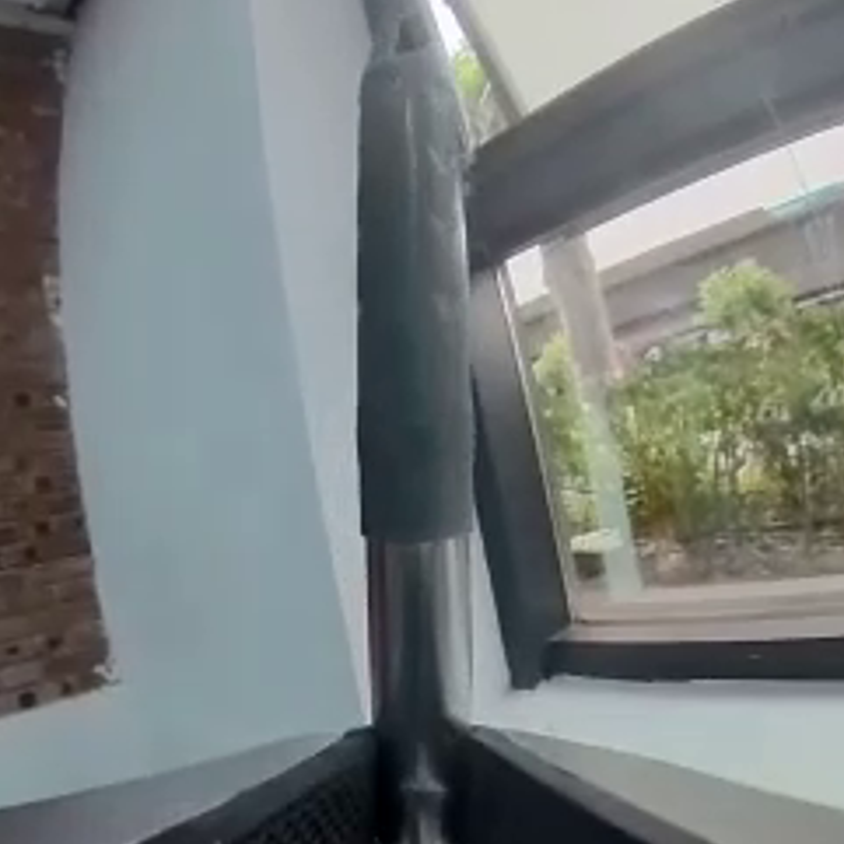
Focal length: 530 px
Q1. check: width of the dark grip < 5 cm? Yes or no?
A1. yes

